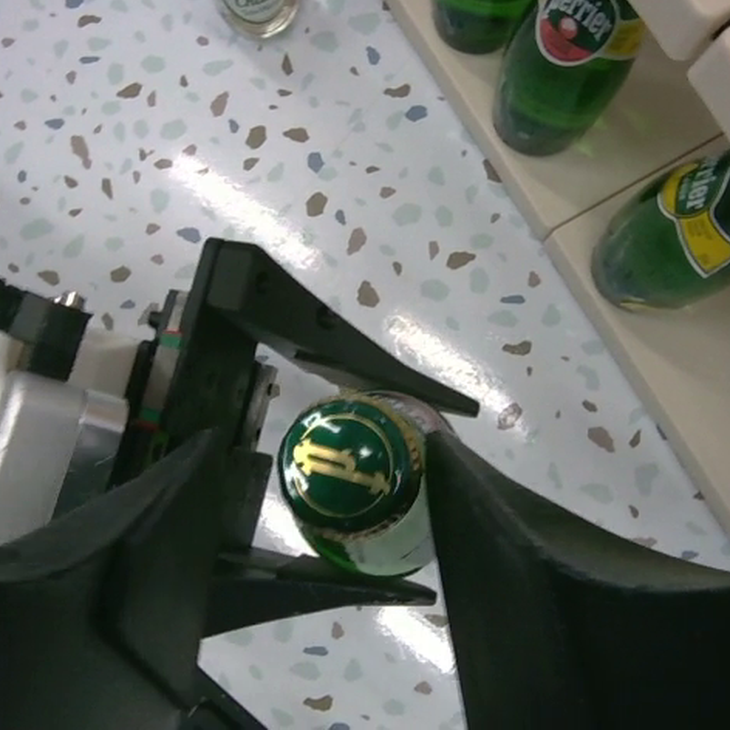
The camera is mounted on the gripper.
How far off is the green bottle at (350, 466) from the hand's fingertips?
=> 1.1 cm
